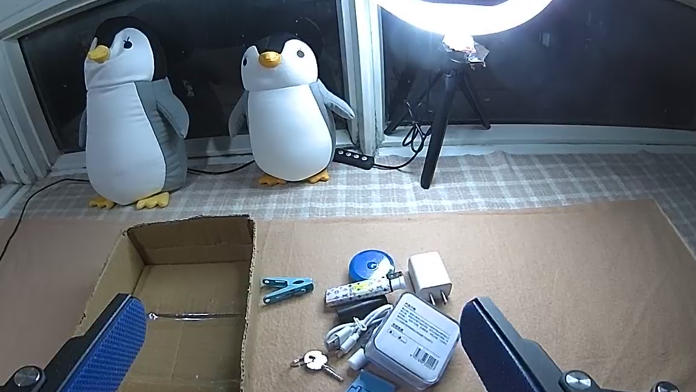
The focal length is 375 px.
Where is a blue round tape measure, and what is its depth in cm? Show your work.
Position in the image: (367, 265)
Opposite edges: (348, 268), (393, 260)
Span in pixels = √((393 - 348)² + (268 - 260)²) = 46 px
Physical span ≈ 5.0 cm
Depth = focal length · physical span / span in pixels = 375 · 5.0 / 46 = 40.8 cm
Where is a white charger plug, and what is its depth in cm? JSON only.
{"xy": [429, 277], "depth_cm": 35.5}
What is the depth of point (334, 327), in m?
0.350
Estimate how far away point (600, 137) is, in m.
0.546
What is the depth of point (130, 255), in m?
0.412
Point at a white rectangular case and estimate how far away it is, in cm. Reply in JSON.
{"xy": [416, 339], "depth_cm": 28.9}
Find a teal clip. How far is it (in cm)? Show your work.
Position in the image: (286, 288)
Opposite edges: (268, 290), (312, 290)
Span in pixels = 312 - 268 = 44 px
Physical span ≈ 4.8 cm
Depth = focal length · physical span / span in pixels = 375 · 4.8 / 44 = 40.9 cm
